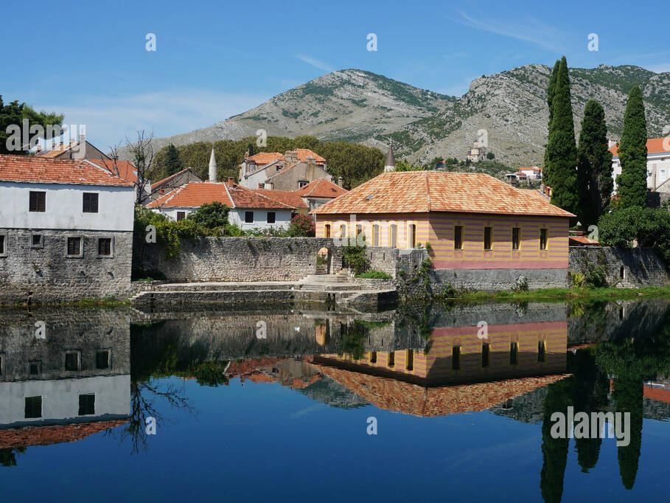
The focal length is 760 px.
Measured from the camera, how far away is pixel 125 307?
30.7 m

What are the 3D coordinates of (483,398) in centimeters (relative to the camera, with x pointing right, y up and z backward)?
(299, -295, -1506)

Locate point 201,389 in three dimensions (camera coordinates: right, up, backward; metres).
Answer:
(-2.76, -2.87, -15.87)

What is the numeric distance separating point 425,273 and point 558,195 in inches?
592

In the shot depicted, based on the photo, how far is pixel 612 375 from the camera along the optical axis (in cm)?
1732

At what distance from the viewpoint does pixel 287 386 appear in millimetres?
16337

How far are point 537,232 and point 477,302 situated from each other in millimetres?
6293

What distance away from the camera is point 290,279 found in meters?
37.1

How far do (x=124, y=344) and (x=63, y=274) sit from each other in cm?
1080

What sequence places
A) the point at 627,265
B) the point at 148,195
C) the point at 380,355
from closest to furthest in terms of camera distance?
the point at 380,355 → the point at 627,265 → the point at 148,195

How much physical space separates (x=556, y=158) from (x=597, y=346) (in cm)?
2601

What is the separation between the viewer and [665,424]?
13.1 metres

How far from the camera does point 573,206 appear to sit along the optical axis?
46.2 meters

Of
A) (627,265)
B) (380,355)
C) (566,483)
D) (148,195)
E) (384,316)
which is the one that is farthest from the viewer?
(148,195)

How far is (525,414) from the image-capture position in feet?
44.6

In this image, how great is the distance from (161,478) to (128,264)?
74.5ft

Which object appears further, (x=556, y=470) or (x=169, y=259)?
(x=169, y=259)

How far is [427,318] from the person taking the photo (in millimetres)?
28575

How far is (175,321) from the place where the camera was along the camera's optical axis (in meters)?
26.8

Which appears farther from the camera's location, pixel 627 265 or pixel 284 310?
pixel 627 265

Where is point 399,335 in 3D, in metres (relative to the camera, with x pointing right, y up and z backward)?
(2.06, -2.65, -23.93)

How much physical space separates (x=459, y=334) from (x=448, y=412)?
10.6 metres

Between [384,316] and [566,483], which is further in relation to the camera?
[384,316]
